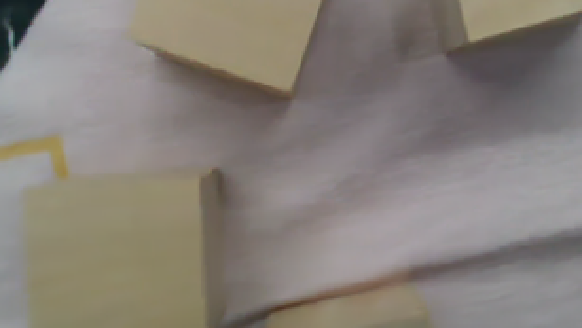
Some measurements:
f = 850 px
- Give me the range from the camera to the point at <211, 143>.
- 35.0 cm
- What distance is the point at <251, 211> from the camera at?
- 35.2 cm
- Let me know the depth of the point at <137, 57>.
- 34.9 cm
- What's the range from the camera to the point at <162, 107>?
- 35.0 cm
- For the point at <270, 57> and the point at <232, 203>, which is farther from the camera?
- the point at <232, 203>
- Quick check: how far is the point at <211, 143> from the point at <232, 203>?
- 2.6 cm
